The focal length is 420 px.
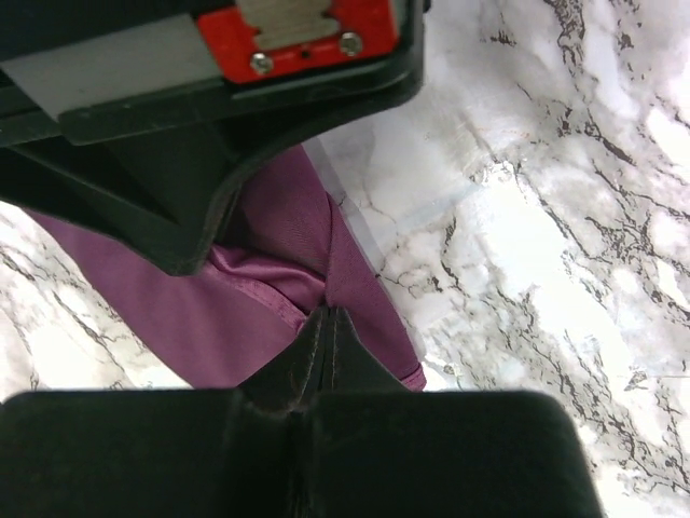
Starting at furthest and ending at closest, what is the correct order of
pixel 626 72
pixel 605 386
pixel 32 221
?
pixel 32 221, pixel 605 386, pixel 626 72

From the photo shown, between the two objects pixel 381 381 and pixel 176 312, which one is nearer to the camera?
pixel 381 381

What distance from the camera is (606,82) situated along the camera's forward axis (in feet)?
0.432

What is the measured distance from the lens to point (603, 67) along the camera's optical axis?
0.131 m

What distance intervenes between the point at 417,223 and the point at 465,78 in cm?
5.1

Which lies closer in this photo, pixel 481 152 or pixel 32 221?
pixel 481 152

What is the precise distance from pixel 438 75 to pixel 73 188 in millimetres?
114

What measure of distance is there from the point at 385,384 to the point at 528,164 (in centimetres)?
9.9

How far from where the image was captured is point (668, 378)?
0.157m

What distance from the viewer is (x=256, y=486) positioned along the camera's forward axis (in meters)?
0.049

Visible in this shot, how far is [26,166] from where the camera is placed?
9.8cm

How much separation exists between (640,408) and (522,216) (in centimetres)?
9.1

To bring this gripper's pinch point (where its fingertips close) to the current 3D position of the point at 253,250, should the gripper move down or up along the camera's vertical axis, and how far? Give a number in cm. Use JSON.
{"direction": "up", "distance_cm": 2.4}

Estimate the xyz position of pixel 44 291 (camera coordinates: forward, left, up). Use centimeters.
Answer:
(19.3, 14.0, -1.4)

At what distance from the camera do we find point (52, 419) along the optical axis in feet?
0.107

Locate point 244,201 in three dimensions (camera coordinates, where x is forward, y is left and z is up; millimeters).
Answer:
(154, 38, 22)

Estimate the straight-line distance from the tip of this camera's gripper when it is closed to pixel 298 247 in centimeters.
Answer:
2.9

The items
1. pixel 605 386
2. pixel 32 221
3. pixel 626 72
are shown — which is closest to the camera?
pixel 626 72

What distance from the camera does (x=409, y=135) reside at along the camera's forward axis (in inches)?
5.76

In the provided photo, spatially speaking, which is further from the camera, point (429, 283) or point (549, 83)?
point (429, 283)

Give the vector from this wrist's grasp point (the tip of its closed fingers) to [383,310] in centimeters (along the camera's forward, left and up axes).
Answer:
(0.8, -1.9, 0.2)

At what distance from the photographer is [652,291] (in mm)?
148

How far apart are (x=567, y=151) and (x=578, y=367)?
0.268 feet

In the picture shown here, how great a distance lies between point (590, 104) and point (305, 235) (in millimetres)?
104

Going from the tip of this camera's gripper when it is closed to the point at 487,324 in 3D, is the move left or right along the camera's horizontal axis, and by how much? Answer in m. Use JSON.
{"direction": "right", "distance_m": 0.060}

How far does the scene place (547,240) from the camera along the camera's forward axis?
149mm

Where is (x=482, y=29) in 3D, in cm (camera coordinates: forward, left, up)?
(13.3, -4.3, 7.3)
